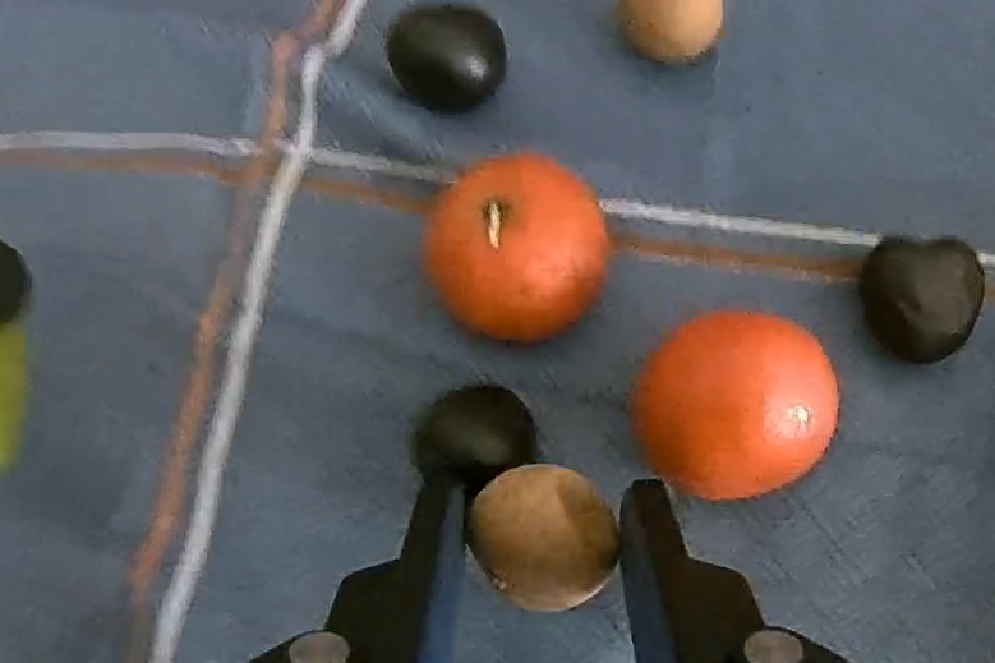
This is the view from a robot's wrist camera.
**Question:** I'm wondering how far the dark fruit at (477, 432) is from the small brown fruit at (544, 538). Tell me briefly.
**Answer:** The distance is about 3 cm.

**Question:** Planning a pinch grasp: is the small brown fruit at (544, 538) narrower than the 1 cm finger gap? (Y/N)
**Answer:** N.

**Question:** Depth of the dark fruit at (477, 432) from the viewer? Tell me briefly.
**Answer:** About 15 cm.

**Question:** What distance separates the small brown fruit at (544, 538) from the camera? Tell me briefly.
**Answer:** 13 cm or so.

